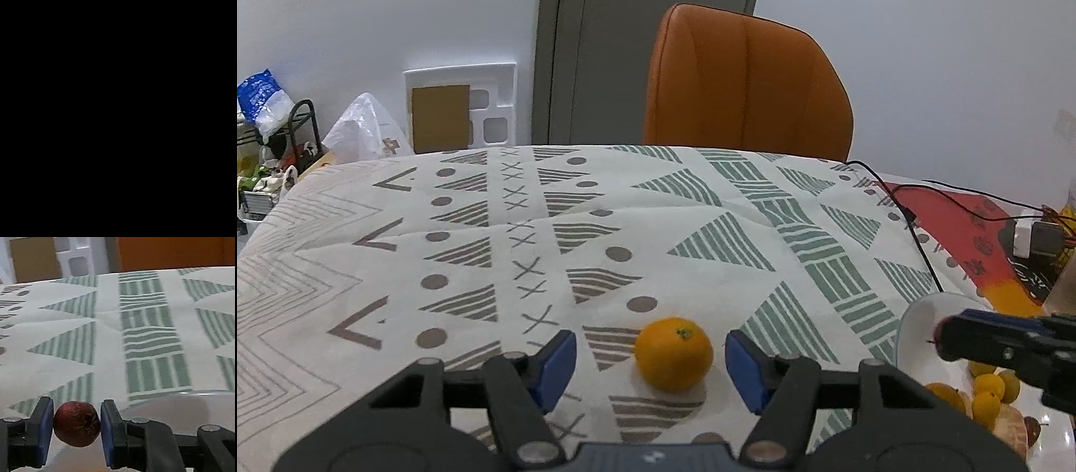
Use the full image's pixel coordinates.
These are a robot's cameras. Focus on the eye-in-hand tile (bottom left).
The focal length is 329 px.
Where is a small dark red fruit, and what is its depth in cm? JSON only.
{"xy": [77, 424], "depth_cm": 12.0}
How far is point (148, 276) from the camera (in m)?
0.446
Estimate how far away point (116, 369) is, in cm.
29.8
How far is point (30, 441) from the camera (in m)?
0.092
